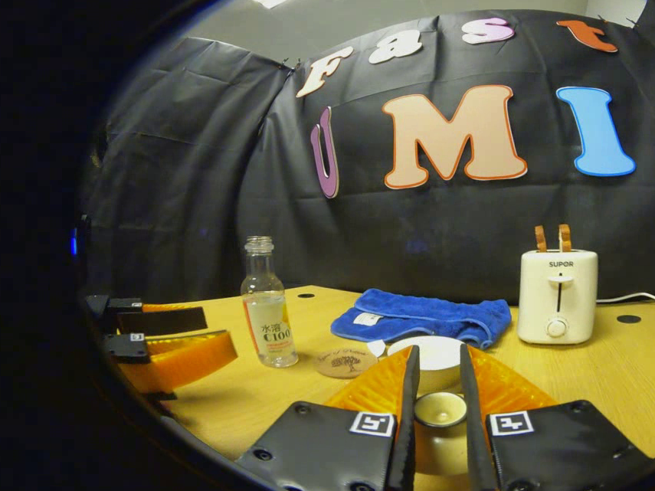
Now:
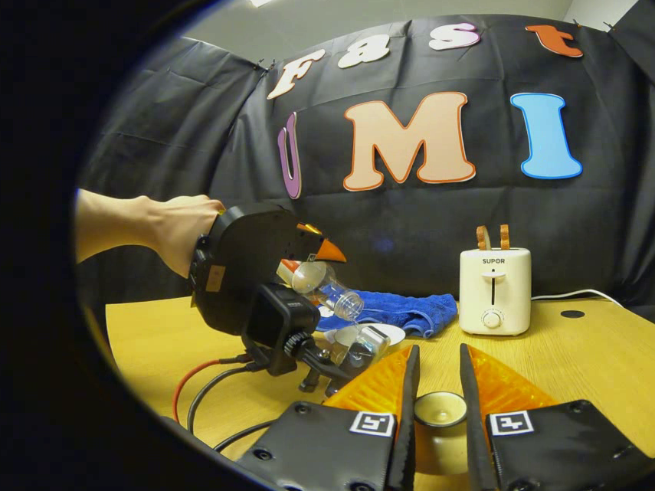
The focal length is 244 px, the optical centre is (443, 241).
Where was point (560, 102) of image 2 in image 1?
[606, 96]
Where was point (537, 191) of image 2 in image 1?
[591, 188]
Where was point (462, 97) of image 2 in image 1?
[507, 90]
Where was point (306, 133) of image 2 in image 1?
[341, 129]
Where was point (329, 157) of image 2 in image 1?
[368, 154]
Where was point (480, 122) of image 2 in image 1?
[528, 117]
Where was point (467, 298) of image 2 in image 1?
[529, 304]
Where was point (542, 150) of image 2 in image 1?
[594, 146]
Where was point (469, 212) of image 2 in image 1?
[521, 211]
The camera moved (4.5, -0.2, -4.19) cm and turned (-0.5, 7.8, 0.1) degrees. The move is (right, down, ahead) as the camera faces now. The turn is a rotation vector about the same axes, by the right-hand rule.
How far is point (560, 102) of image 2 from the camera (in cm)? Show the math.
Same point in image 1: (606, 96)
Lens distortion: too large to triangulate
Depth ~ 54.7 cm
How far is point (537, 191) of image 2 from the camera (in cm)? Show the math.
Same point in image 1: (591, 188)
Lens distortion: too large to triangulate
Depth ~ 58.3 cm
